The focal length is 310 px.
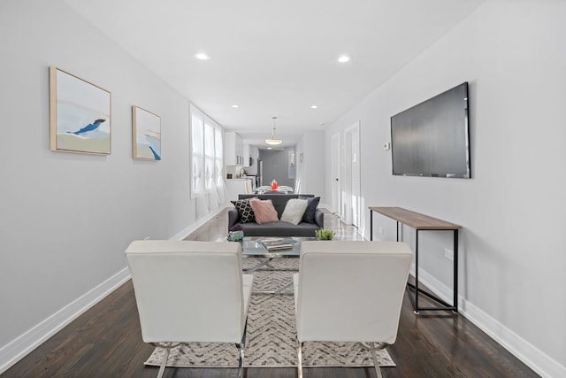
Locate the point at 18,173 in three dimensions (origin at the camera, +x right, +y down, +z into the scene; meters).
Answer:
(-1.76, -0.11, 2.03)

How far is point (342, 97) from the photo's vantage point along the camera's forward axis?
5527 millimetres

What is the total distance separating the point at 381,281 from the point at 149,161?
3.48 metres

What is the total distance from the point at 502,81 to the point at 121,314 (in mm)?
3484

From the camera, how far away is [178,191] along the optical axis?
5.18 metres

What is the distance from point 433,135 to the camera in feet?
9.87

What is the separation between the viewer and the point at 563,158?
68.1 inches

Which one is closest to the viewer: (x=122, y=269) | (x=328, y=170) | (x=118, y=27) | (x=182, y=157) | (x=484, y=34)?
(x=484, y=34)

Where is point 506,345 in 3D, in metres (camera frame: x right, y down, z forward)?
(1.54, 1.08, 2.11)

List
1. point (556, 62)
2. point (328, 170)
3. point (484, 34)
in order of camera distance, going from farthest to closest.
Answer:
point (328, 170) > point (484, 34) > point (556, 62)

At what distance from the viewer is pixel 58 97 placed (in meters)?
2.34

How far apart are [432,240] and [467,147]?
3.55 ft

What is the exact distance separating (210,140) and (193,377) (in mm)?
6452

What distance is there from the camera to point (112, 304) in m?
2.79

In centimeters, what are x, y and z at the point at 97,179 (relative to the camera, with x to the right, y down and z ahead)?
(-174, -9, 288)

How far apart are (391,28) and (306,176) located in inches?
283

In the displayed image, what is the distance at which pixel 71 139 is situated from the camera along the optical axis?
8.11 ft

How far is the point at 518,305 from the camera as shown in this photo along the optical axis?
2.05 metres

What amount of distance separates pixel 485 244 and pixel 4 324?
132 inches

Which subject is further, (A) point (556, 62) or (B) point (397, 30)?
(B) point (397, 30)

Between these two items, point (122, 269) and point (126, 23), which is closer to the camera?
point (126, 23)

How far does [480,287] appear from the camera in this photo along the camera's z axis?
7.97 ft

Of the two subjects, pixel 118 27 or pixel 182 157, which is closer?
pixel 118 27
